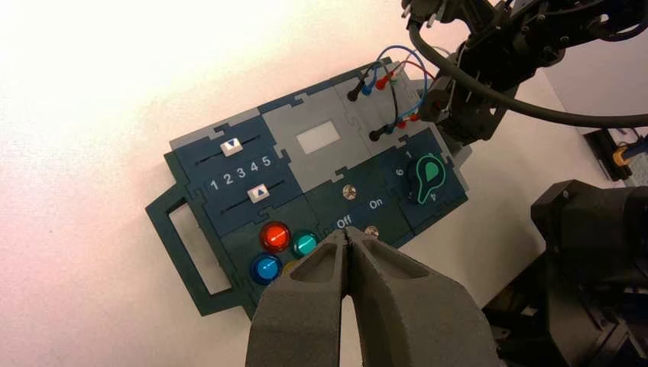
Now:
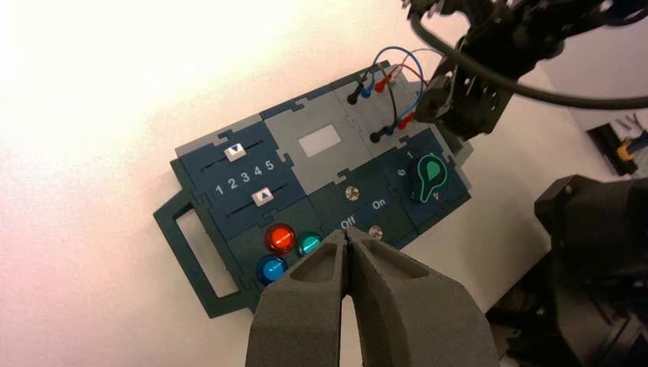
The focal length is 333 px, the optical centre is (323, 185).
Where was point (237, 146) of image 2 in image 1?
[233, 140]
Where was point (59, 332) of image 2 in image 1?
[46, 325]
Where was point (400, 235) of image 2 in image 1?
[396, 235]
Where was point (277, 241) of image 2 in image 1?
[271, 239]
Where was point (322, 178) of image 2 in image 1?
[319, 176]
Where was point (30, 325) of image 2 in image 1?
[14, 317]
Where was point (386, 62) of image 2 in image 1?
[388, 58]
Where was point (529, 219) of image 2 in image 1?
[524, 222]
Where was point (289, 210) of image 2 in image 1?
[285, 208]
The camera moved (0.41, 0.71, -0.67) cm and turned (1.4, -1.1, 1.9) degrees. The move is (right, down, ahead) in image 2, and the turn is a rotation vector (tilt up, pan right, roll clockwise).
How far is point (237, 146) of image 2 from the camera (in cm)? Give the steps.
Match in image 1: (233, 140)
Lens distortion: small
Corrected for the turn = (233, 140) rotated by (-1.4, 1.1, -1.9) degrees = (239, 151)
Disparity in y = 151 − 146 = 5 px, too small to triangulate
Depth by eye ≈ 35.6 cm
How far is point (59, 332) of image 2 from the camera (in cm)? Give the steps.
Match in image 1: (46, 325)
Lens distortion: small
Corrected for the turn = (46, 325) rotated by (-1.4, 1.1, -1.9) degrees = (59, 341)
Disparity in y = 341 − 332 = 9 px, too small to triangulate
Depth by eye ≈ 35.0 cm
